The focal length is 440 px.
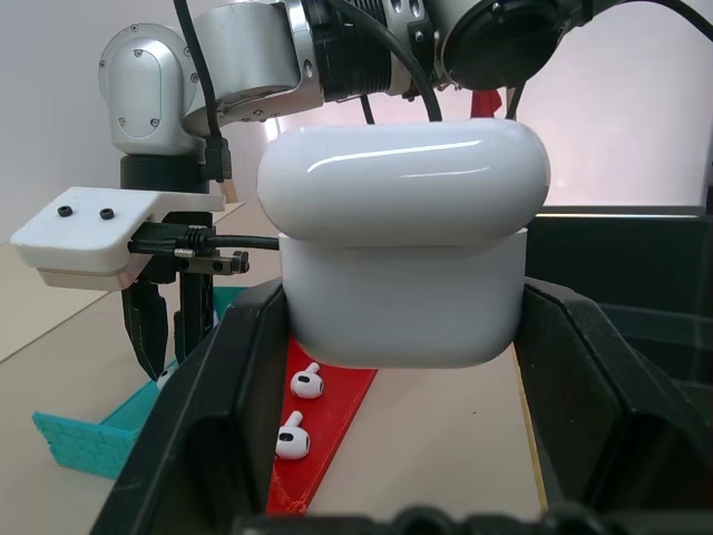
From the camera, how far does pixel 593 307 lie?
73 mm

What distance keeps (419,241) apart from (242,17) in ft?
0.635

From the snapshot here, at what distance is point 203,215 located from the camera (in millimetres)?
232

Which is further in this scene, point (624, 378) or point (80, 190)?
point (80, 190)

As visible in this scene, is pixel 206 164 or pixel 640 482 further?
pixel 206 164

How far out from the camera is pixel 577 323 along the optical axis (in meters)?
0.070

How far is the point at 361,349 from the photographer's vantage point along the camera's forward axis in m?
0.089

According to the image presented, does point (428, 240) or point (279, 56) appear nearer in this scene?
point (428, 240)

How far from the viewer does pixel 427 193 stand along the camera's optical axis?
7.1 centimetres

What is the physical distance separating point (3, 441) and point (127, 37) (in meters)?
0.235

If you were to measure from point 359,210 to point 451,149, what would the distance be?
1.8 centimetres

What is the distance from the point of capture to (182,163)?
23.4 cm

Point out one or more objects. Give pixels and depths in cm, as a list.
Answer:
- case (401, 245): 8.0 cm

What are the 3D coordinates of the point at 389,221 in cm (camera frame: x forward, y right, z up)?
(7.3, 0.5, 0.8)

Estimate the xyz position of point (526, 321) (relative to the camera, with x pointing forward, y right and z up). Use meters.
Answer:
(0.086, 0.033, -0.010)

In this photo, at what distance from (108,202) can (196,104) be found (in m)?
0.074

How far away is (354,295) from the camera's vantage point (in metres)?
0.087

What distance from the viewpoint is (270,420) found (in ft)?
0.247
